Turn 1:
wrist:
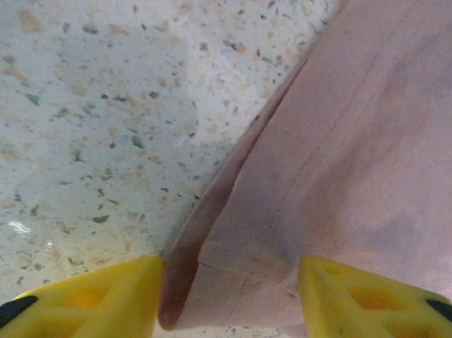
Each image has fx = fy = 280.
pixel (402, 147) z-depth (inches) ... 4
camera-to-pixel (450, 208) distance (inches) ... 5
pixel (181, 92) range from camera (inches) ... 3
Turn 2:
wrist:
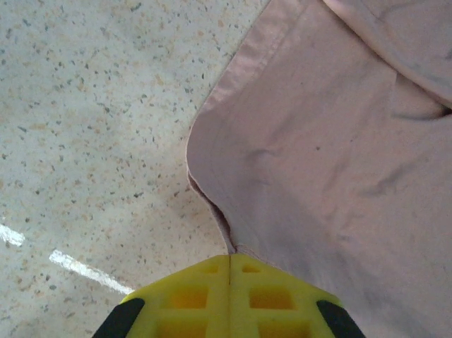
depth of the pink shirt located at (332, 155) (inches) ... 10
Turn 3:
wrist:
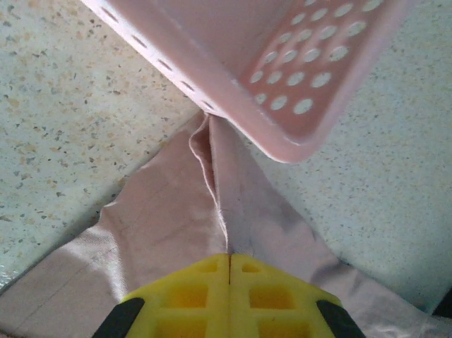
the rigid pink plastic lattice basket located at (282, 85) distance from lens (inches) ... 5
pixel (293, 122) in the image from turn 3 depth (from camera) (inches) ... 5
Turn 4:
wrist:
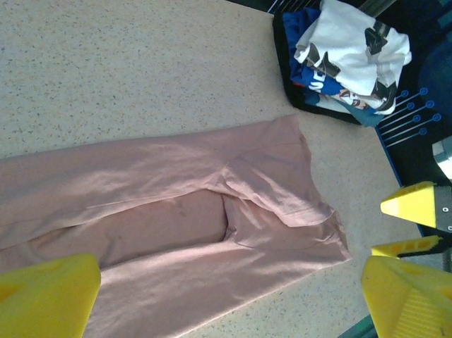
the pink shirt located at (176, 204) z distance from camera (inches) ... 15
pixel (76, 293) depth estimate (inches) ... 3
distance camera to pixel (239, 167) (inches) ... 17
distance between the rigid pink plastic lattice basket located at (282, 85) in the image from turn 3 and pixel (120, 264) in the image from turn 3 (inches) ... 5
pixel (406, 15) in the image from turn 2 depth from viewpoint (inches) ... 10
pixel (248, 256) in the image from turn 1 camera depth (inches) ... 4
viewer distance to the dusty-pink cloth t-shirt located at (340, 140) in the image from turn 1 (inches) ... 4
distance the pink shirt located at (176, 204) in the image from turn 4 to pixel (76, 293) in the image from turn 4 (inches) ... 12
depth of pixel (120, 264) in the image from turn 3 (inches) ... 6
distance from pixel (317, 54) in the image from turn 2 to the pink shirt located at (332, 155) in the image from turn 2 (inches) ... 3
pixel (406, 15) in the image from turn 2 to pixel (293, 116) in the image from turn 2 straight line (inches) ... 6
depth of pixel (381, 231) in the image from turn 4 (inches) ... 23
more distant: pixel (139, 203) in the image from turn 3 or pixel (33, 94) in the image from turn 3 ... pixel (139, 203) in the image from turn 3
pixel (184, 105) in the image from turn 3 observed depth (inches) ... 6
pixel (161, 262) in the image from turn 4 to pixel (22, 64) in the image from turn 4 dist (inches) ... 12
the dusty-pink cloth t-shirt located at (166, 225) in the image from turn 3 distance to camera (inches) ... 7
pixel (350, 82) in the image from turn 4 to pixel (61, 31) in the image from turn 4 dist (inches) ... 19
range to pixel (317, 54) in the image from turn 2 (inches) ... 9
